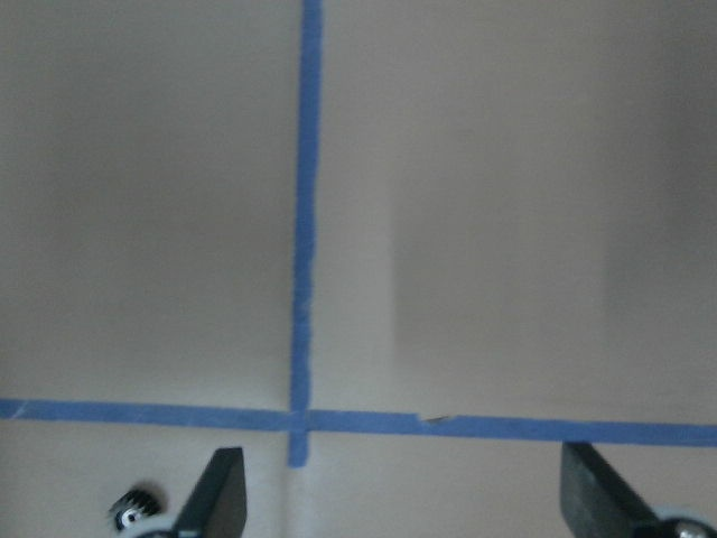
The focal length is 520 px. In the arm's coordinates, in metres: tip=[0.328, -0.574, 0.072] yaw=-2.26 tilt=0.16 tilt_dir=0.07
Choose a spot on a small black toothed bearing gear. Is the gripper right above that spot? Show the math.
Small black toothed bearing gear: pixel (136, 504)
Going straight down, the gripper lands at: (406, 401)
Offset right in the image ≈ -0.131 m
Offset up in the image ≈ -0.051 m
Image right, in the arm's axes = (cos(yaw), sin(yaw)) = (cos(-2.26), sin(-2.26)) = (-0.636, -0.772)
Image up, in the arm's axes = (-sin(yaw), cos(yaw)) = (0.772, -0.636)
Move = offset right · image right + offset up · image up = -0.131 · (-0.636, -0.772) + (-0.051) · (0.772, -0.636) = (0.044, 0.134) m
Goal = tip + move = (0.328, -0.574) + (0.044, 0.134) = (0.372, -0.440) m
Length of the move = √(0.044² + 0.134²) = 0.141 m
Lined up (within 0.02 m)? 0.141 ≥ 0.02, so no
